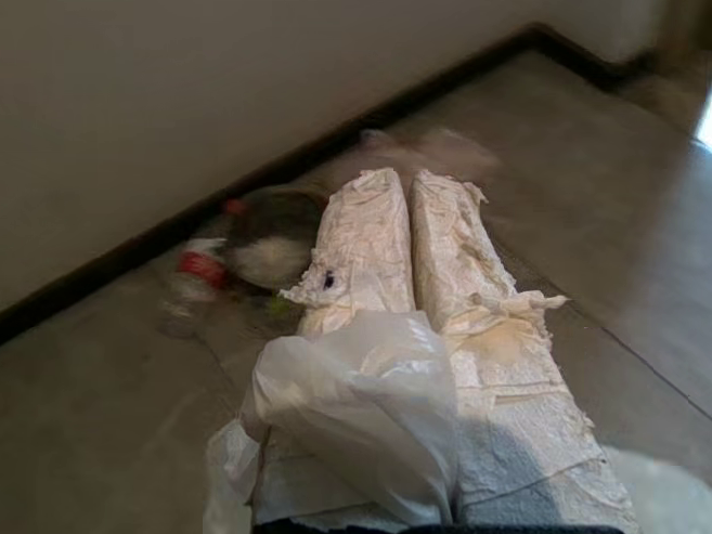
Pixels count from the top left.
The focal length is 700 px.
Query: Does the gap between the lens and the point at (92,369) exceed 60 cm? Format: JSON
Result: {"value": true}
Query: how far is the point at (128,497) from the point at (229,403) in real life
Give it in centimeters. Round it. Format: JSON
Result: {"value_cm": 15}
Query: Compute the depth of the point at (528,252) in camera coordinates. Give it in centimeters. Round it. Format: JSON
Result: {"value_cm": 97}
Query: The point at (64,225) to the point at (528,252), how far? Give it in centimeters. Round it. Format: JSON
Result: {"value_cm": 62}
